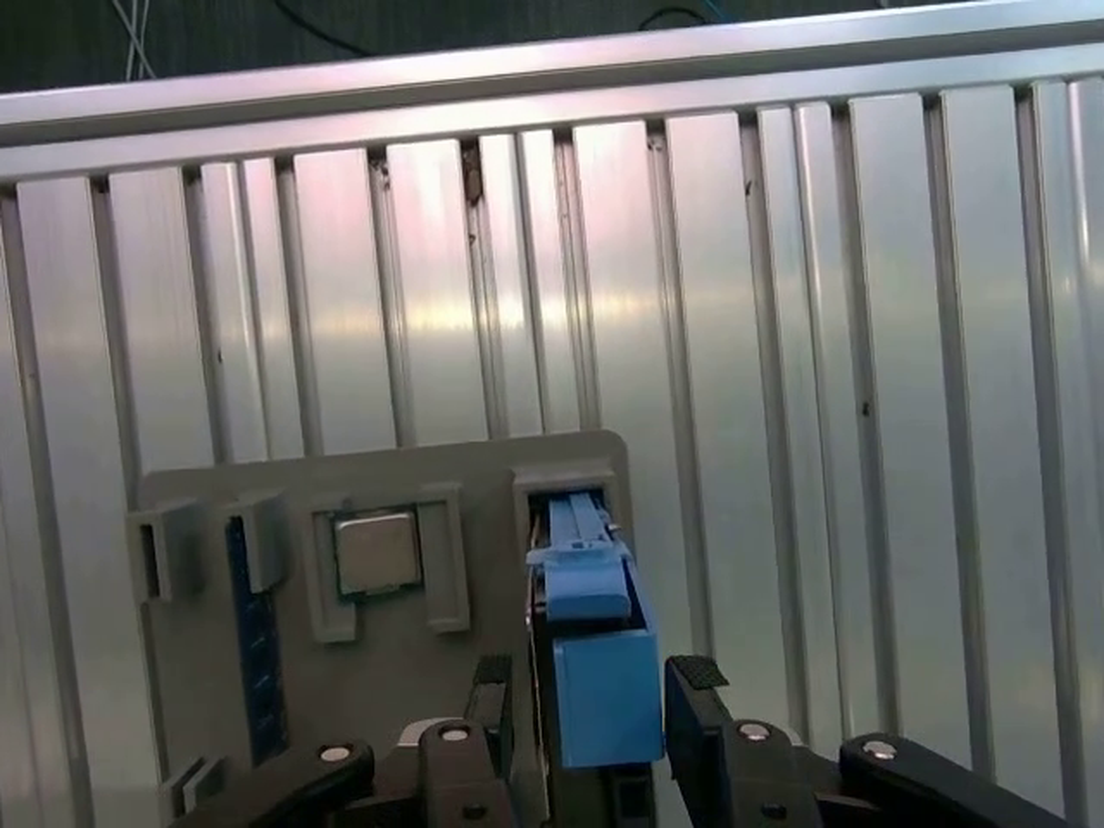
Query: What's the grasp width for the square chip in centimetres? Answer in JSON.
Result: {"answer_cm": 3.2}
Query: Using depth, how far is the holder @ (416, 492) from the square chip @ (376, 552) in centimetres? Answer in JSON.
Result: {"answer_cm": 2.9}
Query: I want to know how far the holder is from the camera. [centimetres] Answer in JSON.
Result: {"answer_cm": 28.1}
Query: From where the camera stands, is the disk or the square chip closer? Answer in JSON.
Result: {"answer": "disk"}
